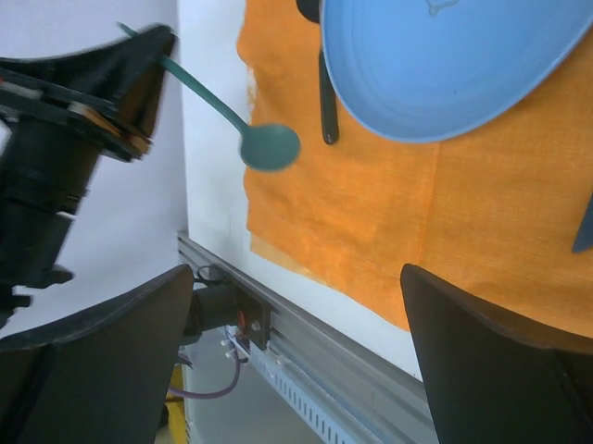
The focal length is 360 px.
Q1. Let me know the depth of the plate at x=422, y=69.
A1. Roughly 0.244 m.

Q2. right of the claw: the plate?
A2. yes

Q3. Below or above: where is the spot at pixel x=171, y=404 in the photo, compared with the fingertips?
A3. The spot at pixel x=171, y=404 appears below the fingertips in the photo.

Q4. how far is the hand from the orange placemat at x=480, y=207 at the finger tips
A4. Around 0.138 m to the orange placemat.

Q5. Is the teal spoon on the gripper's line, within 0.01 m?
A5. no

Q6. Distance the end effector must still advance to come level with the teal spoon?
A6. 0.115 m or so.

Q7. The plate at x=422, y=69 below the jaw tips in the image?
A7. No.

